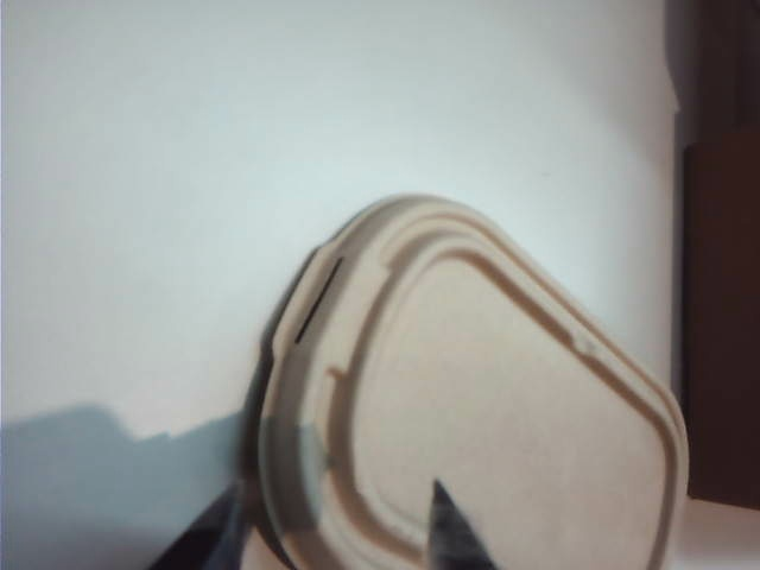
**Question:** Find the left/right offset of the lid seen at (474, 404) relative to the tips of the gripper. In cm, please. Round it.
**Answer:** 3 cm to the right

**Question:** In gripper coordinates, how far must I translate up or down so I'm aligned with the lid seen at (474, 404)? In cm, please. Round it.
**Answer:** 3 cm down

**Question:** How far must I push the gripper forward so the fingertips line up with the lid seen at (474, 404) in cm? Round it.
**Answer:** 6 cm

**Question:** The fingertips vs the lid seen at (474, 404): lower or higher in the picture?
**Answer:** lower

